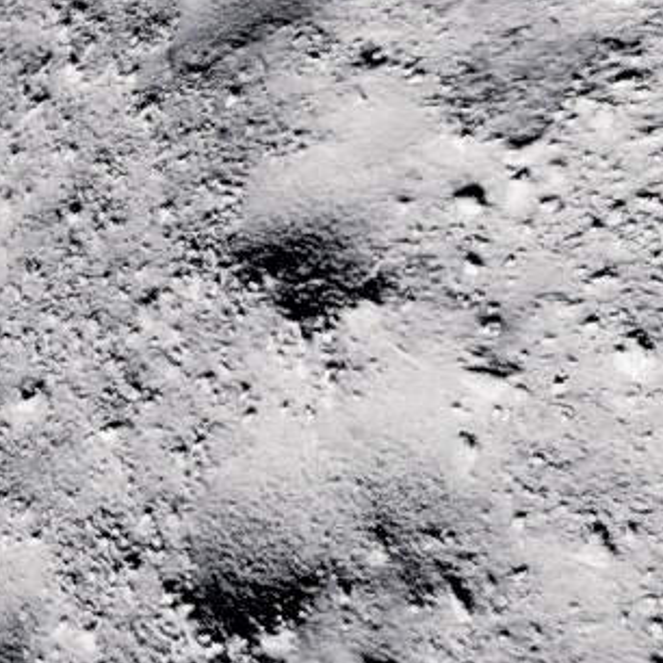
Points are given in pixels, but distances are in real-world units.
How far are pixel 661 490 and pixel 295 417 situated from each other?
1066mm

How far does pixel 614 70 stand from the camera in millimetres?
1883

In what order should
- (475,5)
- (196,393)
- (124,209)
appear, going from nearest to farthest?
(475,5) < (196,393) < (124,209)

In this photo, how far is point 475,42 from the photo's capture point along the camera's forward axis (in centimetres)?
216

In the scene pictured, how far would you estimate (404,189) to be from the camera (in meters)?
2.17

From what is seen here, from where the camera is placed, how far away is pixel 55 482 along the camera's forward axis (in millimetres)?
2754

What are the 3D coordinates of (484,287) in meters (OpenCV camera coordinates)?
(0.43, -0.12, 1.93)

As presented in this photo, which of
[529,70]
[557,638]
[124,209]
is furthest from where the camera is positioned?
[124,209]

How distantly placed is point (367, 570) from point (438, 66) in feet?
5.09

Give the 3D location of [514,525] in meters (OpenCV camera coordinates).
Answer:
(0.46, 0.49, 1.72)

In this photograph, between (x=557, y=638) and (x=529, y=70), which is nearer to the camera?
(x=557, y=638)

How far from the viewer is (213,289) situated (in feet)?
8.29

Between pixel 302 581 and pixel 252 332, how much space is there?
32.8 inches

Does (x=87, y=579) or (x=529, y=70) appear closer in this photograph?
(x=529, y=70)

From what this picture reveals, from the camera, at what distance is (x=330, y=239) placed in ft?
7.48

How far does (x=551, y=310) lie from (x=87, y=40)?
2846 millimetres

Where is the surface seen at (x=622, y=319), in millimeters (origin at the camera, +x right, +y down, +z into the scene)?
(718, -27, 1704)

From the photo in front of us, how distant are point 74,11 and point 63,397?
6.94 feet

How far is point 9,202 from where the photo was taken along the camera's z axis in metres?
3.53

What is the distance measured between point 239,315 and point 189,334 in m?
0.24

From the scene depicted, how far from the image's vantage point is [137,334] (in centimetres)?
270

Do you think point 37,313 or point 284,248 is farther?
point 37,313

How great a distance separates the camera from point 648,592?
1.52 m
